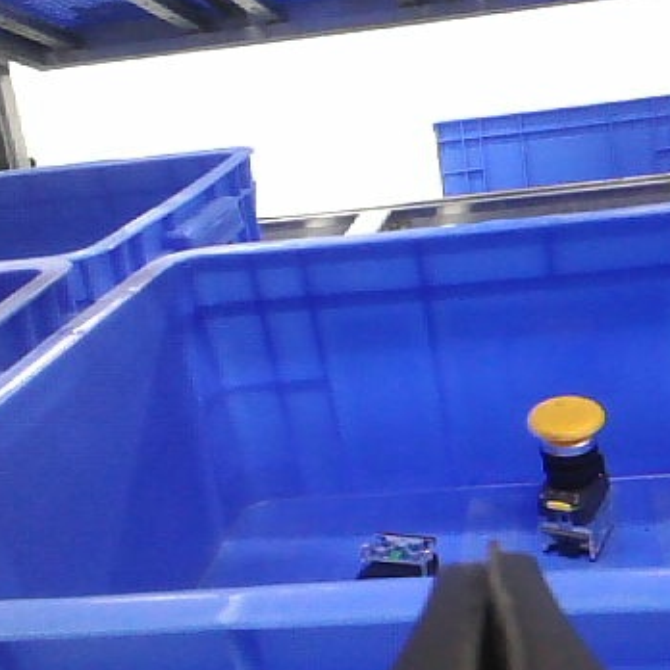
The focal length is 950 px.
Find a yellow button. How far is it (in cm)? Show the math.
Position in the image: (566, 424)
Endpoints: (528, 421), (605, 421)
Apparent span = 605 - 528 = 77 px
Actual span ≈ 3.8 cm
Depth = focal length · actual span / apparent span = 950 · 3.8 / 77 = 46.9 cm
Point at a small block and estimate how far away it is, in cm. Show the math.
Position in the image: (395, 551)
Endpoints: (360, 556), (438, 556)
Apparent span = 438 - 360 = 78 px
Actual span ≈ 3.8 cm
Depth = focal length · actual span / apparent span = 950 · 3.8 / 78 = 46.3 cm
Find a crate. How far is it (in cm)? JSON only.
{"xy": [151, 609], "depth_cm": 22.7}
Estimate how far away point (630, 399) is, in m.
0.530
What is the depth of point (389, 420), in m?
0.549
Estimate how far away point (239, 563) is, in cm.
52.3
